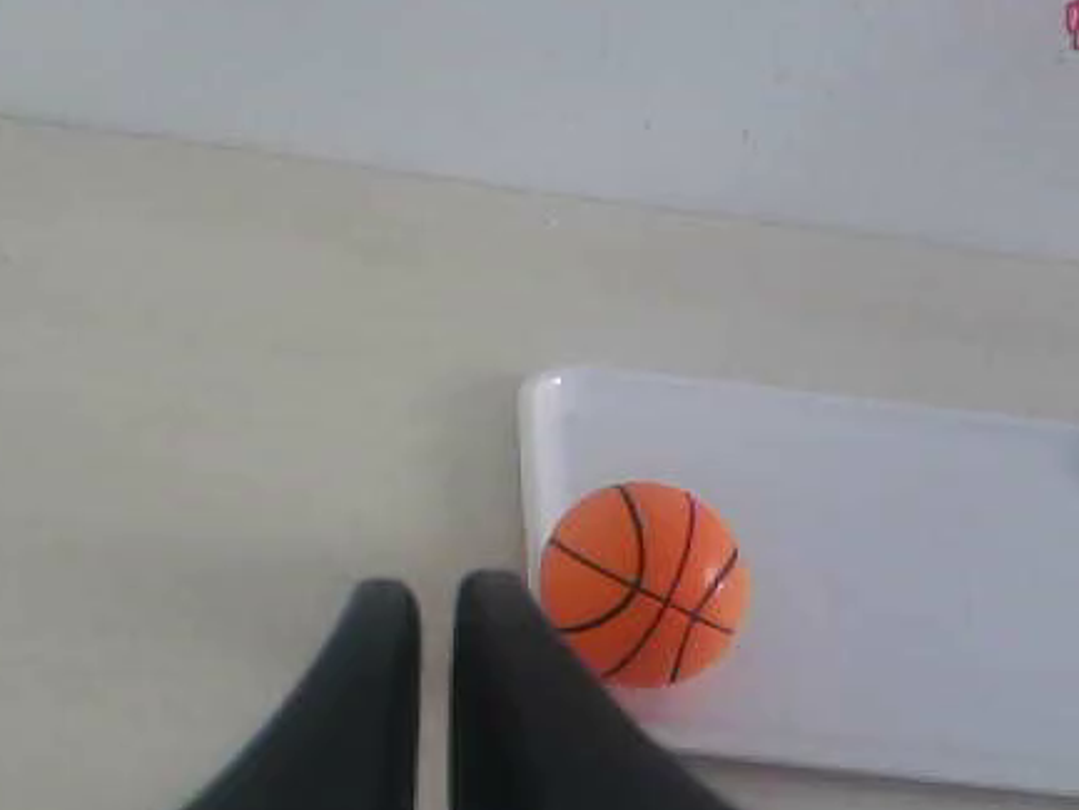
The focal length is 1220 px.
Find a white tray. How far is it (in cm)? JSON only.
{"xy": [938, 576], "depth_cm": 44.0}
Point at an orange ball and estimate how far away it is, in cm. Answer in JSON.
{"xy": [641, 581], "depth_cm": 34.1}
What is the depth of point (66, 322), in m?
0.518
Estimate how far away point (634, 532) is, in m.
0.349
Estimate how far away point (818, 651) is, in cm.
40.0
